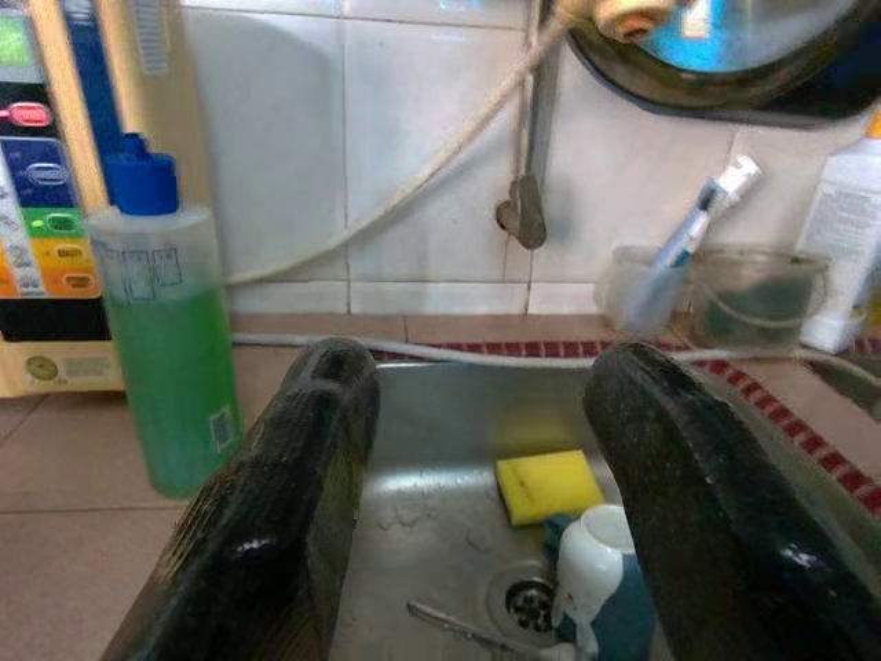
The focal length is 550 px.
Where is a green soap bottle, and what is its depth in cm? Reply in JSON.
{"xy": [154, 244], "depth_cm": 27.6}
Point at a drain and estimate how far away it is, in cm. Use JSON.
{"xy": [530, 598], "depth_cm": 48.5}
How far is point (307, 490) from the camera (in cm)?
6.3
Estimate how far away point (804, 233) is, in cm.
55.7
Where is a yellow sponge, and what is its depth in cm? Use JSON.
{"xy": [545, 485], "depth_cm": 55.6}
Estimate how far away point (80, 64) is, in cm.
30.3
